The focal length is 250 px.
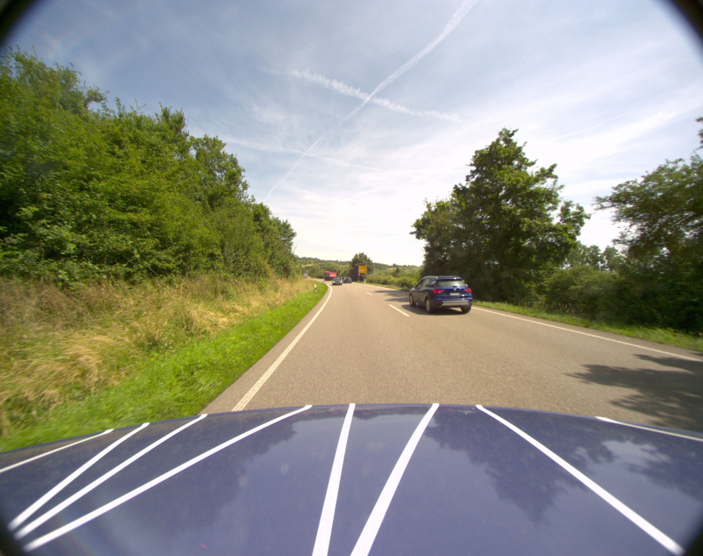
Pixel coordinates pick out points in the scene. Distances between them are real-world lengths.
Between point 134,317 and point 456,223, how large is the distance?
19.9m

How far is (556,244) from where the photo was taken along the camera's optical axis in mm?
13175

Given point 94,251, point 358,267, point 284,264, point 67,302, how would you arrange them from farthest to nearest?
point 358,267 → point 284,264 → point 94,251 → point 67,302

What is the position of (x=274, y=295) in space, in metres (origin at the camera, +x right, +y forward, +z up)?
(-5.17, 16.33, -0.99)

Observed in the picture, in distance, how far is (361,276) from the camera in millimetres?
70293

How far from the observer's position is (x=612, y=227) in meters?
9.30

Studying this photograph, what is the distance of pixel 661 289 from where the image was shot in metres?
7.46

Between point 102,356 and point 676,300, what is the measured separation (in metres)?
14.3

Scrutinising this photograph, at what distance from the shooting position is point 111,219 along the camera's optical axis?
7.29 meters

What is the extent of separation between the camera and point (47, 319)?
5484mm

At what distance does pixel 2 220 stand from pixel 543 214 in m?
19.8

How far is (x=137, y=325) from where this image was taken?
18.9ft

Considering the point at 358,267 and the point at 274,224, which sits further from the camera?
the point at 358,267

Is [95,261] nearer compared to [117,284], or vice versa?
[95,261]

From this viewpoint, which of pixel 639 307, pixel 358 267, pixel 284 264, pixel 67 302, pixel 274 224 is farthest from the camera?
pixel 358 267

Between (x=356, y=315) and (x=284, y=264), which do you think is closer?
(x=356, y=315)

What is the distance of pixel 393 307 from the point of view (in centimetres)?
1334

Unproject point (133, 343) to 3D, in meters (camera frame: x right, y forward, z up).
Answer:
(-4.85, 5.45, -1.37)

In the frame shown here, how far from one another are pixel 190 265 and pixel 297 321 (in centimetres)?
570

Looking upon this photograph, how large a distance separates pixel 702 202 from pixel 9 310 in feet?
54.0

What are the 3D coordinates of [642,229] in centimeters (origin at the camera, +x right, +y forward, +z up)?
(1091, 931, 193)

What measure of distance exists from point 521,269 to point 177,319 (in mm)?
15709

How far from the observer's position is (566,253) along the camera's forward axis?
12.9 metres
